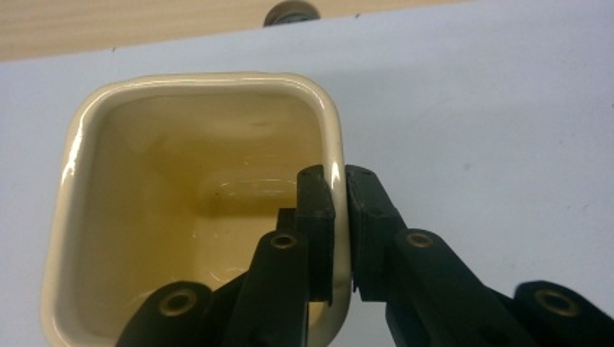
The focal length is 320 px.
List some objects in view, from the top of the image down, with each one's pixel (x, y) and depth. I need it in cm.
1. round metal object: [416, 239], 8.7 cm
2. round metal object: [281, 240], 8.8 cm
3. round metal object: [553, 301], 6.8 cm
4. round metal object: [178, 302], 7.0 cm

